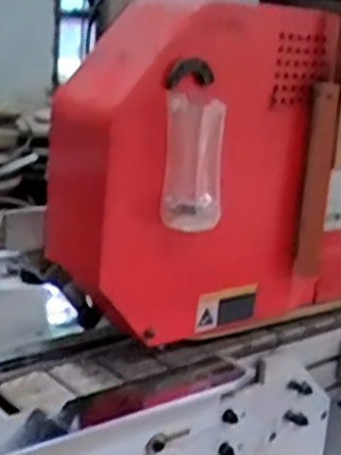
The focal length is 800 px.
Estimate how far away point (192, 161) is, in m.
0.840
